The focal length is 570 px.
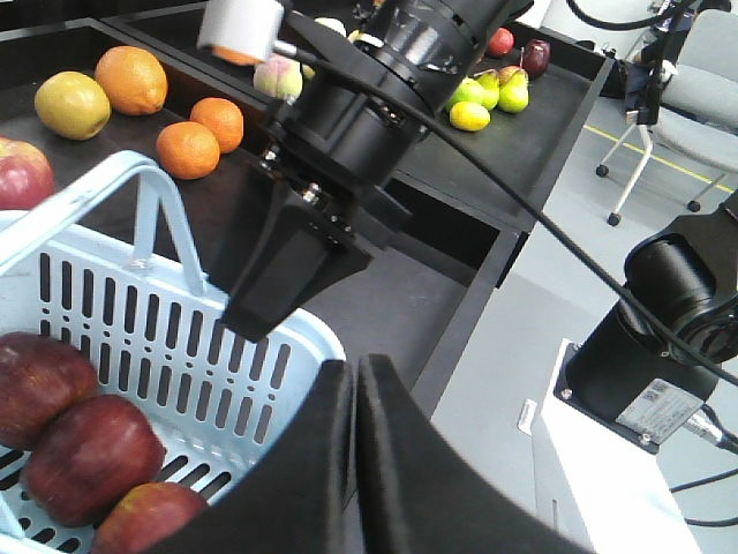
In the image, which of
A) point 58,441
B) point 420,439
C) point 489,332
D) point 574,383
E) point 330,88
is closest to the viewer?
point 420,439

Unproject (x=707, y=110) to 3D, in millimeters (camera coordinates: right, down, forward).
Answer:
(1663, -654, 2686)

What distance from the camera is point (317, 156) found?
28.0cm

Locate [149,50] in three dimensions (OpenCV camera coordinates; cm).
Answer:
(-29.4, -29.7, 86.0)

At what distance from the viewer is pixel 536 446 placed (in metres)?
0.49

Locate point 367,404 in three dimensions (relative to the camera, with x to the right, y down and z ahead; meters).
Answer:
(0.003, 0.026, 0.097)

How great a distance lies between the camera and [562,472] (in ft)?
1.46

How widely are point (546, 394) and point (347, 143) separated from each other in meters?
0.34

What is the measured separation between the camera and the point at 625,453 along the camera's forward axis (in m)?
0.47

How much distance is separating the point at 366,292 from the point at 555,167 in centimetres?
43.9

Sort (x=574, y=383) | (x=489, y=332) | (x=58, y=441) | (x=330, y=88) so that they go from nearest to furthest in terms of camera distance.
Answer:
(x=330, y=88)
(x=58, y=441)
(x=574, y=383)
(x=489, y=332)

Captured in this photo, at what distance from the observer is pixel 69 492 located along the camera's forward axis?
1.255 ft

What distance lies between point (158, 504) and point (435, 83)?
0.31m

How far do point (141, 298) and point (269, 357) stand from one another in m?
0.10

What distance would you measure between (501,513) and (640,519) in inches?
17.25

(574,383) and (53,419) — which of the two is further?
(574,383)

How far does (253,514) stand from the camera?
2.61 inches

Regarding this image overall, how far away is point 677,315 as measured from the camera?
0.42m

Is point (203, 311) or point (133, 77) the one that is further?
point (133, 77)

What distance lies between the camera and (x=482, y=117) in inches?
44.04

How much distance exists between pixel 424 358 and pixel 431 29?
1.332ft

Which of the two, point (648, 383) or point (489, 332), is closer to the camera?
point (648, 383)

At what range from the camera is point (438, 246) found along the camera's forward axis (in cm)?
77.4
